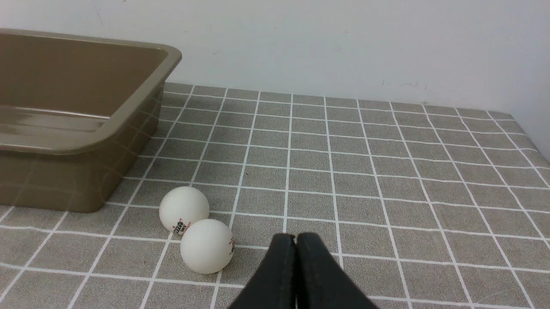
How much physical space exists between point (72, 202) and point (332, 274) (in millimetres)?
313

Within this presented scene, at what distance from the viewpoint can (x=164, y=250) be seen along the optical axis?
323 millimetres

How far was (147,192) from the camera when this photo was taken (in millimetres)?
380

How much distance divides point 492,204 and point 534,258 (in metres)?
0.072

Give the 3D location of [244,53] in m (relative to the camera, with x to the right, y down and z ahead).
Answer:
(-0.055, -0.155, 0.559)

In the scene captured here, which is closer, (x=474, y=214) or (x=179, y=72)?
(x=474, y=214)

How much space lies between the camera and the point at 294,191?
399 mm

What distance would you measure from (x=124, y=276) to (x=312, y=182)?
0.662 ft

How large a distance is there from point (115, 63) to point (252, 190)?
0.731 feet

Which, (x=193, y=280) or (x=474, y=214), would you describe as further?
(x=474, y=214)

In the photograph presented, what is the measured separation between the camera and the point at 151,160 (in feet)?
1.389

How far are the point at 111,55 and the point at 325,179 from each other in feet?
0.917

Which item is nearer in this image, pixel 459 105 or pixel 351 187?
pixel 351 187

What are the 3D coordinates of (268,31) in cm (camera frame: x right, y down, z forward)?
(-2.1, -17.9, 53.8)

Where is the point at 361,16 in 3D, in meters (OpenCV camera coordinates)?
(0.103, -0.193, 0.519)

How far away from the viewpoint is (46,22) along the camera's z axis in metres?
0.542

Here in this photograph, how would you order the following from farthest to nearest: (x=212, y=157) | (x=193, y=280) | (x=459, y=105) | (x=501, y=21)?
(x=459, y=105), (x=501, y=21), (x=212, y=157), (x=193, y=280)

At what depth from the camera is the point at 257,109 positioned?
1.778ft

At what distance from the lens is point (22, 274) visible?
0.293 m

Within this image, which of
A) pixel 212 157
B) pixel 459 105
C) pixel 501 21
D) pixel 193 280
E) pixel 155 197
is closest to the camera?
pixel 193 280

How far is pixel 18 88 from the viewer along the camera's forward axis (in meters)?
0.470

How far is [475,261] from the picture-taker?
33.8 cm

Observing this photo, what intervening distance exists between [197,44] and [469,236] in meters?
0.422
